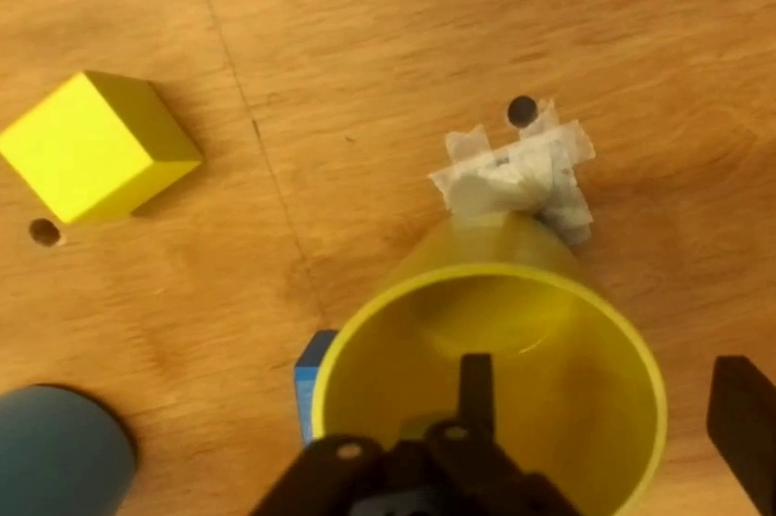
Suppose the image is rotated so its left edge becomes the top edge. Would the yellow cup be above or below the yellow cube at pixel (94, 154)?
Below

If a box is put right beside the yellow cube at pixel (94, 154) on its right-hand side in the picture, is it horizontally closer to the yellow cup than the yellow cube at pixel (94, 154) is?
Yes

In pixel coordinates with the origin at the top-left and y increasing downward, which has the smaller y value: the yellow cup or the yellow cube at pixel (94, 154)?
The yellow cube

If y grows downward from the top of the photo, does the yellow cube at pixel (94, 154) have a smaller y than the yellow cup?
Yes

